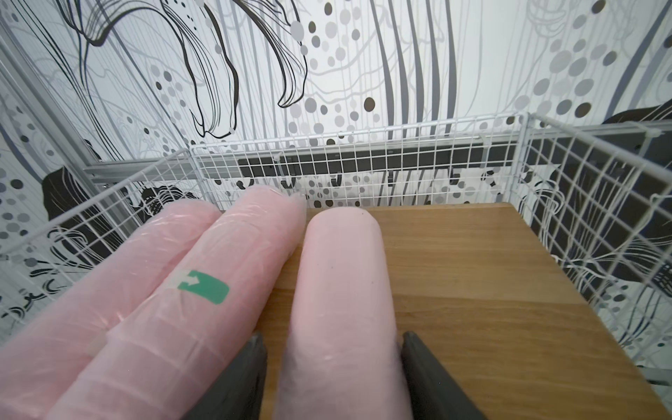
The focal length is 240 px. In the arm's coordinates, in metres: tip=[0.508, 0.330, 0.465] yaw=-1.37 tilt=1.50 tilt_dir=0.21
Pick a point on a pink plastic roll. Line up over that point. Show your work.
Pink plastic roll: at (82, 315)
Going straight down, the gripper lands at: (346, 385)
Offset right in the image ≈ -0.116 m
Offset up in the image ≈ 0.013 m
Image right, in the arm's axes = (cos(yaw), sin(yaw)) = (cos(-1.37), sin(-1.37)) = (0.199, -0.980)
Image up, in the arm's axes = (-sin(yaw), cos(yaw)) = (0.980, 0.199)
Move = offset right · image right + offset up · image up = -0.116 · (0.199, -0.980) + 0.013 · (0.980, 0.199) = (-0.010, 0.116) m
Goal = tip + move = (0.508, 0.330) + (-0.010, 0.116) = (0.498, 0.446) m
Length of the move = √((-0.010)² + 0.116²) = 0.116 m
Lined up already (within 0.02 m)? 0.116 ≥ 0.02, so no
